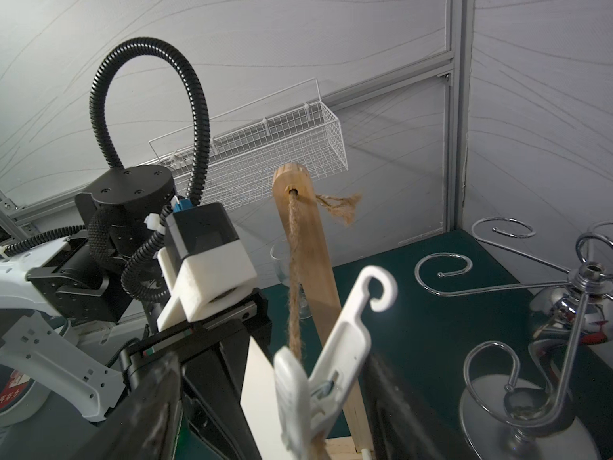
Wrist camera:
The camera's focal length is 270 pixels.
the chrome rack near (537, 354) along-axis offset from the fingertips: 11.7 cm.
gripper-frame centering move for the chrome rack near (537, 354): 26.2 cm right and 14.3 cm down.
